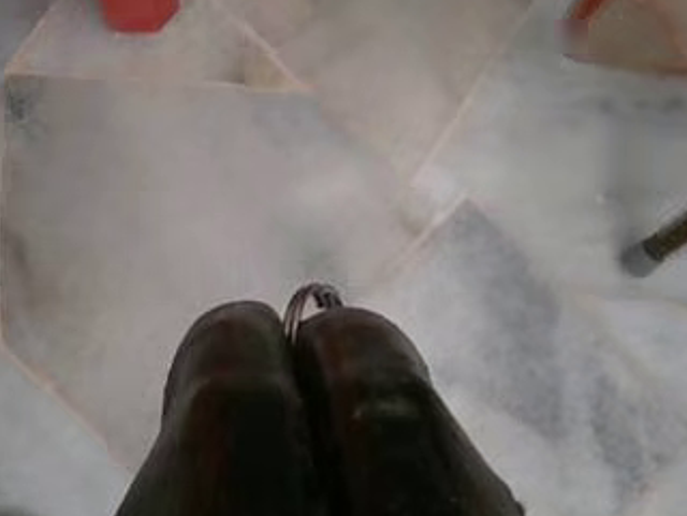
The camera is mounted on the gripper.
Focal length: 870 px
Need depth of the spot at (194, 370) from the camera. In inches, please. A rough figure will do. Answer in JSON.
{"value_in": 3}
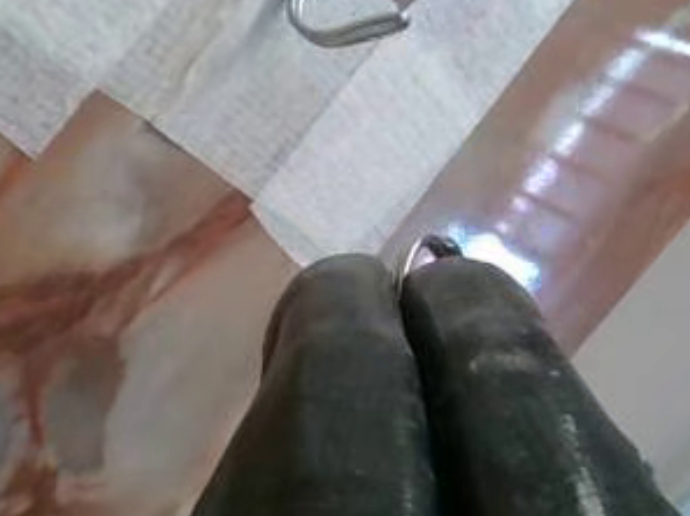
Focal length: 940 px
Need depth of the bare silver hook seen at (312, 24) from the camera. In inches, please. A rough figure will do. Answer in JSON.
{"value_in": 5}
